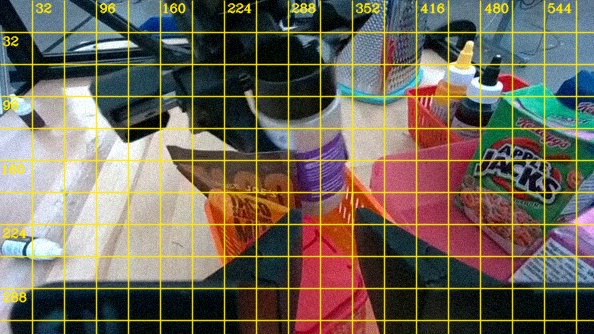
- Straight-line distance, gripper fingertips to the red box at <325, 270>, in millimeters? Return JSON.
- {"estimate_mm": 60}
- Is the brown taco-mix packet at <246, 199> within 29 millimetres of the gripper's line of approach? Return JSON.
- {"estimate": false}
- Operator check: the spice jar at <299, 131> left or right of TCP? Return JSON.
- {"estimate": "left"}
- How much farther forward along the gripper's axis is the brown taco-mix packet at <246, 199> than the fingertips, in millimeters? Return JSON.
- {"estimate_mm": 71}
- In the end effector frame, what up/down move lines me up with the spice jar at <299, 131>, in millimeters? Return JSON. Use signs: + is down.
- {"down_mm": -18}
